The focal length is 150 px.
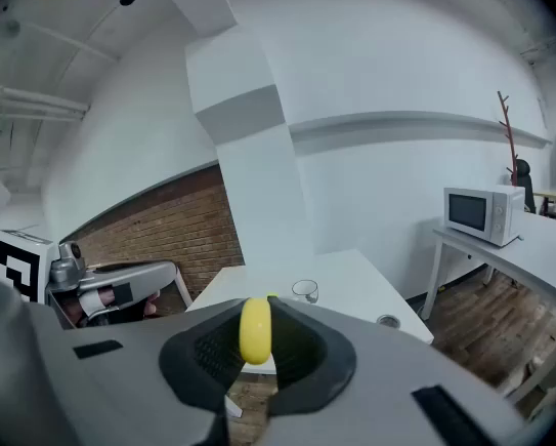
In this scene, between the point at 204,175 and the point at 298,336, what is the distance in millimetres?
1088

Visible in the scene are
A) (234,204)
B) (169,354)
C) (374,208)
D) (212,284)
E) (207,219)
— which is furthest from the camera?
(207,219)

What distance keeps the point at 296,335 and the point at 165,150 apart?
3.829 ft

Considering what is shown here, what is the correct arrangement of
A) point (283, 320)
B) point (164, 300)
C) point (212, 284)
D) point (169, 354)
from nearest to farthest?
point (169, 354) → point (283, 320) → point (212, 284) → point (164, 300)

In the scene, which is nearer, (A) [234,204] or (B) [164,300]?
(A) [234,204]

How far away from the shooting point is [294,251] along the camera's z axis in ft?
2.725

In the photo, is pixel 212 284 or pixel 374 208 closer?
pixel 212 284

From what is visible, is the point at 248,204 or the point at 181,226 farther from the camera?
the point at 181,226

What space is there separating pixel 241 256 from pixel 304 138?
0.878 m

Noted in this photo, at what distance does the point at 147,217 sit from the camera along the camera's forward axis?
107.5cm

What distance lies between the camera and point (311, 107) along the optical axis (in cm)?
67.5

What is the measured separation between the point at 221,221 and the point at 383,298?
975 millimetres

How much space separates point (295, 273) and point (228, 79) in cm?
93.0

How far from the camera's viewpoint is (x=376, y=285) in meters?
0.474

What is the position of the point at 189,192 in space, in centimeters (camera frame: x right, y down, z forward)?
(-62.5, -22.1, 99.3)

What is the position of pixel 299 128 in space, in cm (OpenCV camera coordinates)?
(12.6, -51.6, 77.8)

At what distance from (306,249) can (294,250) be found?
0.066m

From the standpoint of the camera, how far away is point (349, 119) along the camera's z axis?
2.424ft

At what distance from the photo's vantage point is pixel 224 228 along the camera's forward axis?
1.037m

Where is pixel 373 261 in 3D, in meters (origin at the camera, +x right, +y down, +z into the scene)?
(0.656, 0.265, 0.978)

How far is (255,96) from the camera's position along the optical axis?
0.559 metres

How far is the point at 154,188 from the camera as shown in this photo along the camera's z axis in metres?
0.966

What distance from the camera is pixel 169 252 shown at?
3.708 feet
